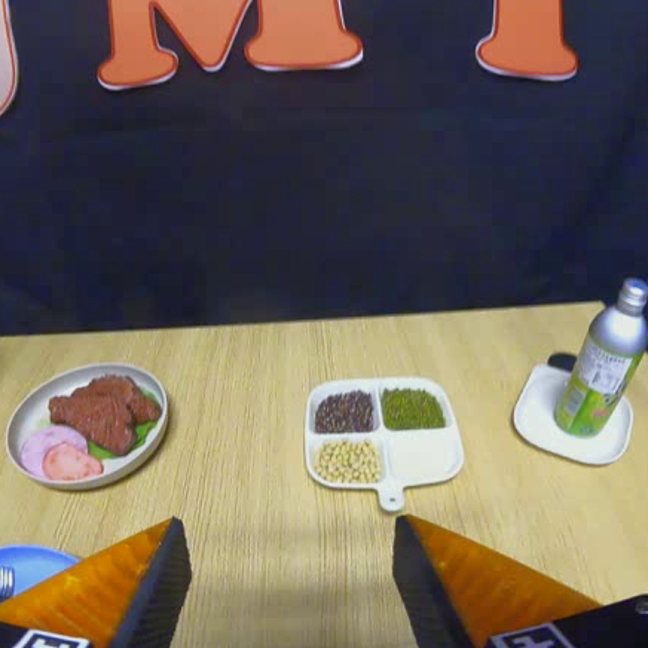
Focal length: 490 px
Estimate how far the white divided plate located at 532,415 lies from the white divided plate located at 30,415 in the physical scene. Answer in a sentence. That's roughly 59.6 cm.
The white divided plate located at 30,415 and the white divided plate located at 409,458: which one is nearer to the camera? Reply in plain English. The white divided plate located at 409,458, by the look of it.
